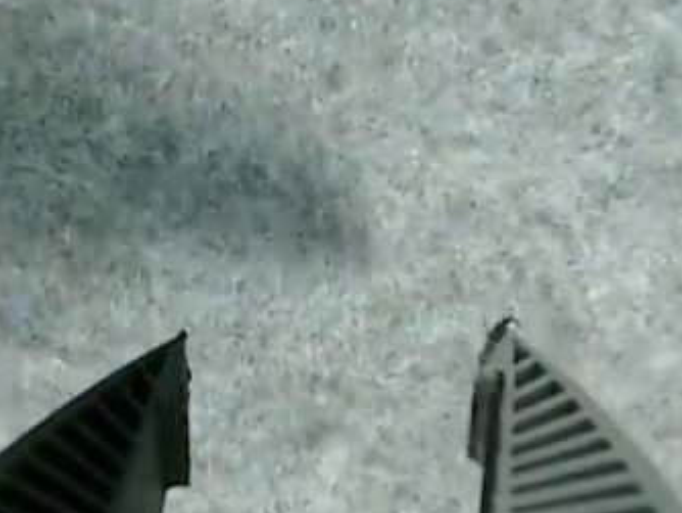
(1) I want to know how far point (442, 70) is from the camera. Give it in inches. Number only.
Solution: 5.7
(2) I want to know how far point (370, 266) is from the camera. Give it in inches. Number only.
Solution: 5.9
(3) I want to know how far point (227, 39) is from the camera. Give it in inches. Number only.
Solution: 5.7
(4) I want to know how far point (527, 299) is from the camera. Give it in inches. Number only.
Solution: 6.0
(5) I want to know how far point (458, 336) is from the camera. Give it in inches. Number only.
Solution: 6.0
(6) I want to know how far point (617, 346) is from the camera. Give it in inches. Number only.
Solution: 6.1
